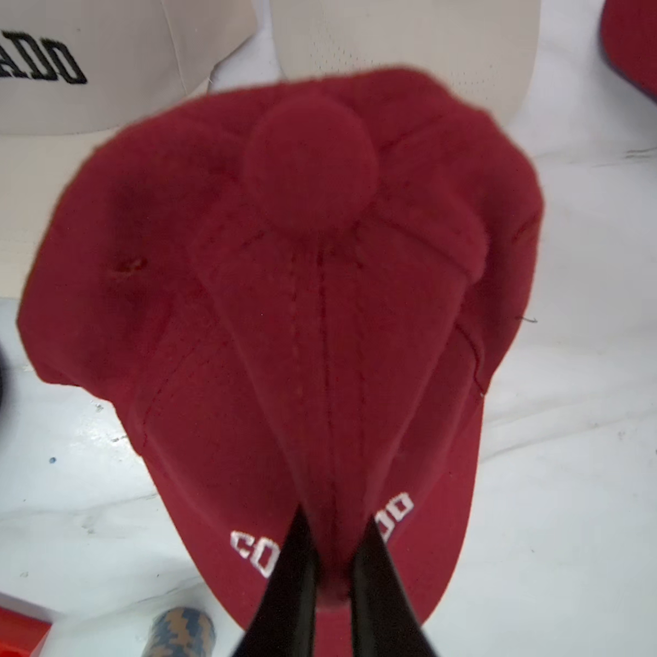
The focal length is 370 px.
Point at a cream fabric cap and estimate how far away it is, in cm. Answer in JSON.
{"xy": [470, 42], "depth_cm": 22.5}
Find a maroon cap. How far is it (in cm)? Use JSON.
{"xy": [280, 283], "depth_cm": 6.7}
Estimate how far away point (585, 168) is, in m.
0.255
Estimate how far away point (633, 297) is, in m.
0.262
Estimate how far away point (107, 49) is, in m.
0.161
